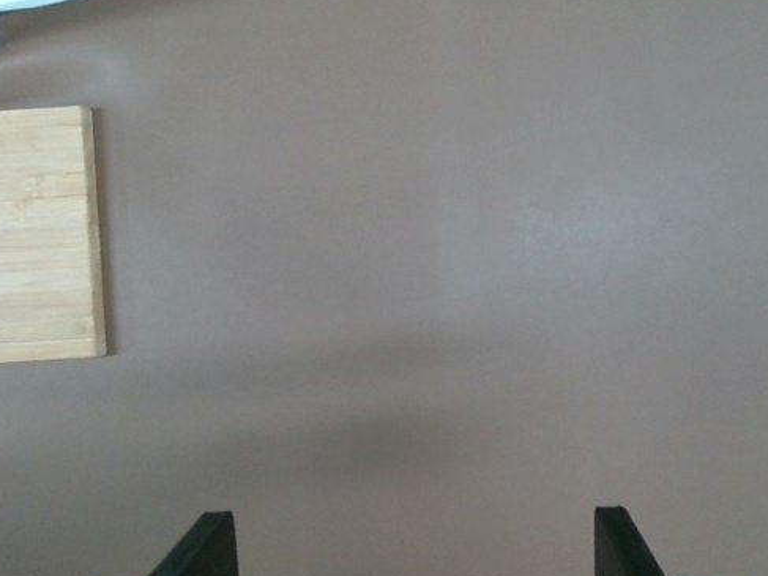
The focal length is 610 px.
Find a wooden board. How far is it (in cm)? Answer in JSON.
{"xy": [24, 234], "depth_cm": 57.4}
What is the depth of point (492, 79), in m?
0.560
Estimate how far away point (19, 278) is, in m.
0.575
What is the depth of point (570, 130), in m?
0.556
